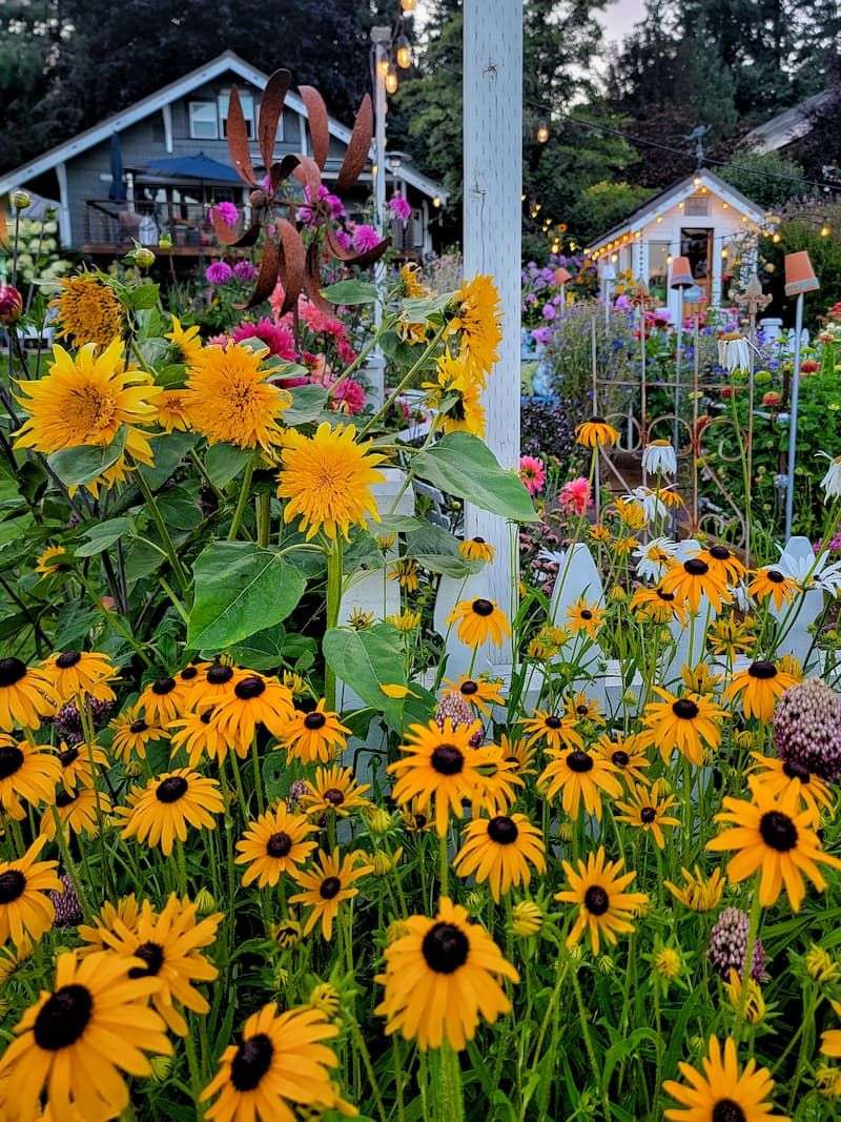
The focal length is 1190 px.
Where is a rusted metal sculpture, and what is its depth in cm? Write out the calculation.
Position in the image: (272, 196)
Edges: (286, 69), (292, 307)
Span in the image = sqrt((292 - 286)^2 + (307 - 69)^2) = 238 px
True span: about 81.5 cm
Distance = focal length * true span / span in the image = 1190 * 81.5 / 238 = 407.5 cm
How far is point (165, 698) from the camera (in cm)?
361.0
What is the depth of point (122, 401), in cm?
361.1
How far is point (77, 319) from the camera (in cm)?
372.7
